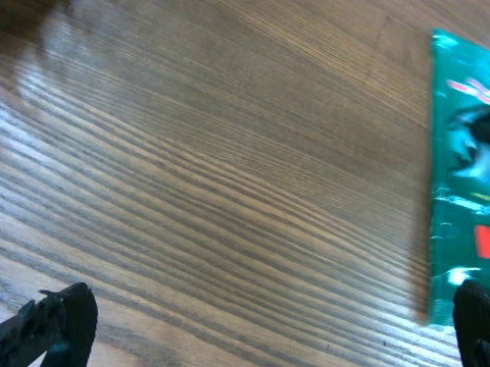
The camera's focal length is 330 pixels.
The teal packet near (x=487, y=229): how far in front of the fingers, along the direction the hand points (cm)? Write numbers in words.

nineteen centimetres

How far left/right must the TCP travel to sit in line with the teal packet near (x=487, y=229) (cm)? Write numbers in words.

nineteen centimetres to the right

